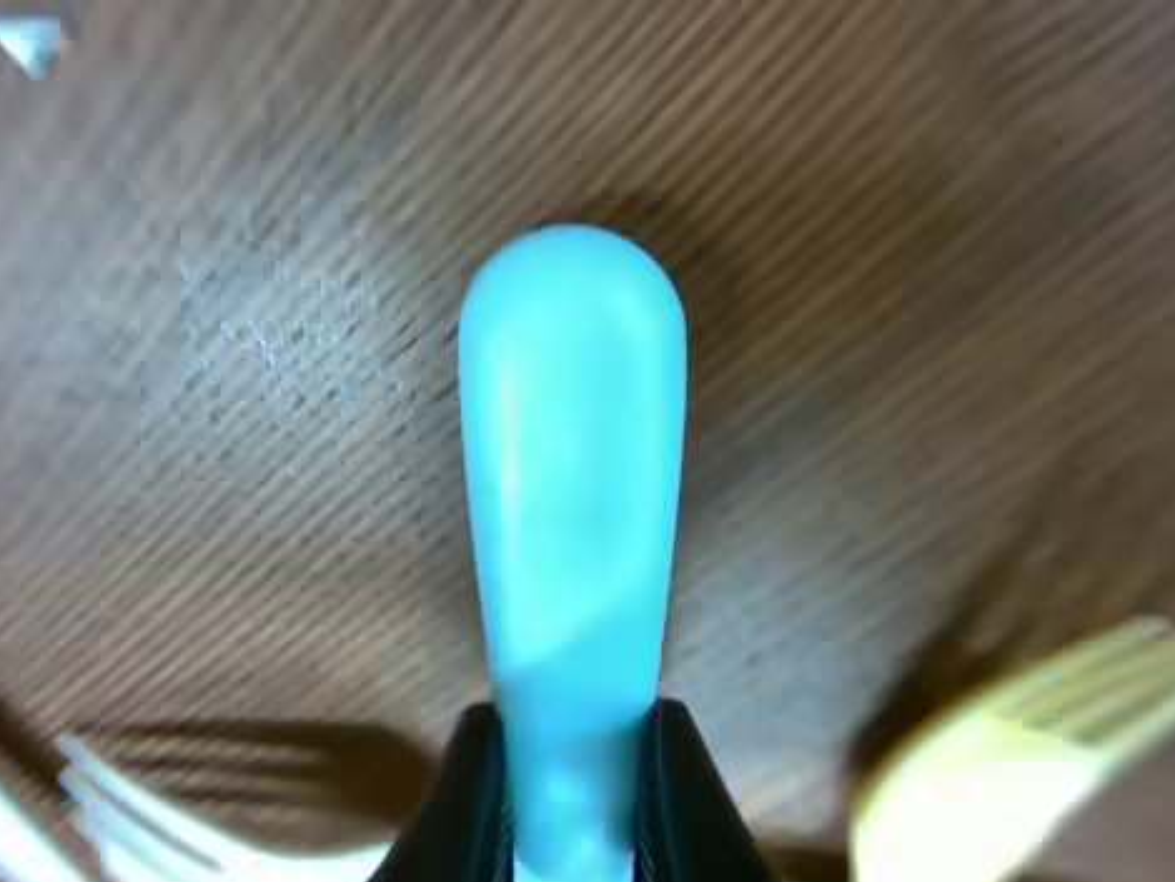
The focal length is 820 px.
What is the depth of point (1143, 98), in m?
0.072
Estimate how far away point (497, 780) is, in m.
0.074
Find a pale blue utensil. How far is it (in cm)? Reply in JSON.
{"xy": [572, 324], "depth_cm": 6.8}
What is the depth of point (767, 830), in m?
0.113
